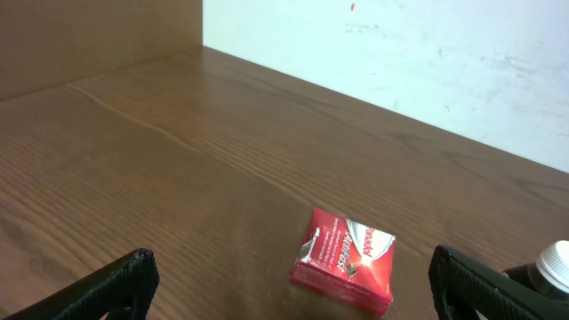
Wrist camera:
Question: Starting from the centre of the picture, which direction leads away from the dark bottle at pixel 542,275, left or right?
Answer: Left

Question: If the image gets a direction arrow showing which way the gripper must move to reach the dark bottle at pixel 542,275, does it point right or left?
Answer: Right

